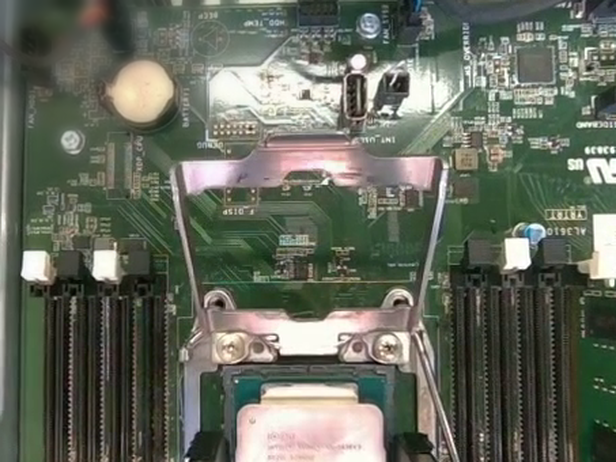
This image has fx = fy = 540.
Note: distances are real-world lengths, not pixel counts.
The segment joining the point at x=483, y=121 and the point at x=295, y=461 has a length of 11.7 centimetres.
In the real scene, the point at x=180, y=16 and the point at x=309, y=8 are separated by 4.2 centimetres, point to point.
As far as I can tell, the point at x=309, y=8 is 17.1 centimetres from the camera.
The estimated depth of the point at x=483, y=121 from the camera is 17.2 centimetres.
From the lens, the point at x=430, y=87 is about 17.2 centimetres away.
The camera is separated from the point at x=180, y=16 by 17.3 centimetres.
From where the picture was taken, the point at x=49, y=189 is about 16.7 centimetres away.
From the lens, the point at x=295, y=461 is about 15.4 centimetres away.
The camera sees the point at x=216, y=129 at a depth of 17.0 centimetres.
